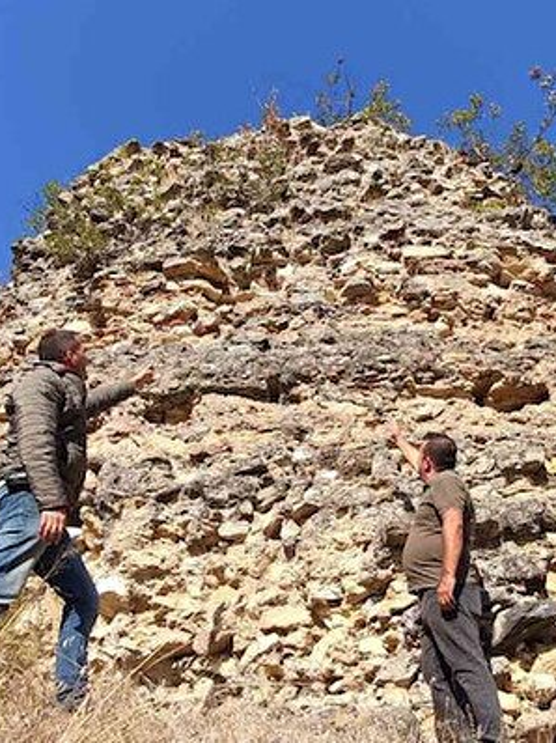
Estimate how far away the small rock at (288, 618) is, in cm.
541.4
